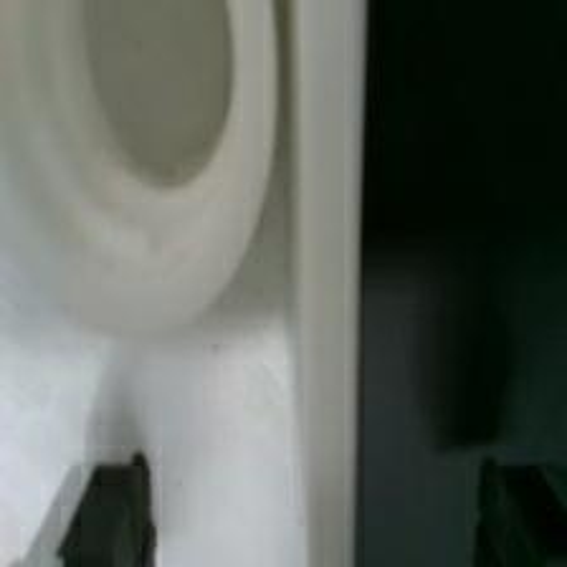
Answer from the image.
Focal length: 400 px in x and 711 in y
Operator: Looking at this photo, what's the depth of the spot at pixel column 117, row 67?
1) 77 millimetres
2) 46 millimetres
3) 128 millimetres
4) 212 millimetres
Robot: 1
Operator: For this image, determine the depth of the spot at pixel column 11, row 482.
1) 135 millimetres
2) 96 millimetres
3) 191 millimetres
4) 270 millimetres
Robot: 2
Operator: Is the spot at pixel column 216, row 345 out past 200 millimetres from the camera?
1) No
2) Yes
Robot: 1
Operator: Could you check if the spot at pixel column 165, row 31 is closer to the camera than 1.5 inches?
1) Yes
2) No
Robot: 2
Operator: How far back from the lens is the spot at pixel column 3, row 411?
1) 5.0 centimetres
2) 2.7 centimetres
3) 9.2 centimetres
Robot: 3
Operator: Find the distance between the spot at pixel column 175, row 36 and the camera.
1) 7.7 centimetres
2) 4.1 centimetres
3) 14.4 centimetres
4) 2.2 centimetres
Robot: 1
